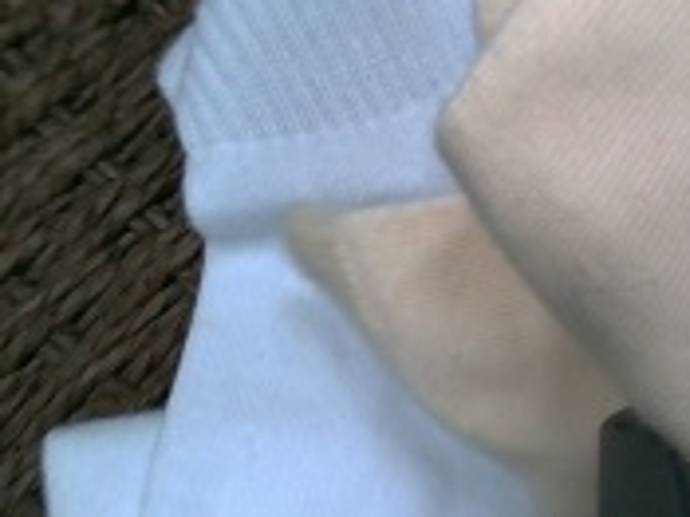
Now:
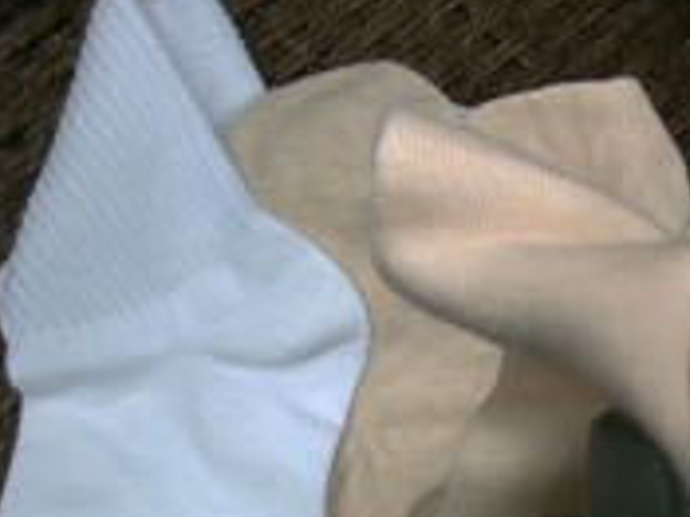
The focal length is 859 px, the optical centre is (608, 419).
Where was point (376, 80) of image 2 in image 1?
out of view
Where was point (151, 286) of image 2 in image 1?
[405, 79]
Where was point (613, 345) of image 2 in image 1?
moved
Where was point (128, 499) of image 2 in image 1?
[347, 415]
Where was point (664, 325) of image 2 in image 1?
moved
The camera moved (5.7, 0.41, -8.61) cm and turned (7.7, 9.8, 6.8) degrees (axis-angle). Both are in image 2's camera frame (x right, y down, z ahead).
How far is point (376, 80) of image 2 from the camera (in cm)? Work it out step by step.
In image 1: out of view, so can't triangulate
Depth ≈ 23.2 cm
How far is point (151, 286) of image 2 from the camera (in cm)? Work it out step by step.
In image 1: (405, 79)
Lens distortion: small
Without the rotation = (405, 79) rotated by (-7.7, -9.8, -6.8) degrees = (220, 226)
Disparity in x = 220 − 151 = 69 px
Pixels from centre = 220 − 608 = -388 px
Depth = (focal length × move right − pixels from centre × move ahead) ÷ disparity = (859 × 5.7 − (-388) × (-8.61)) ÷ 69 = (4896.3 − 3340.68) ÷ 69 = 1555.62 ÷ 69 = 22.5 cm
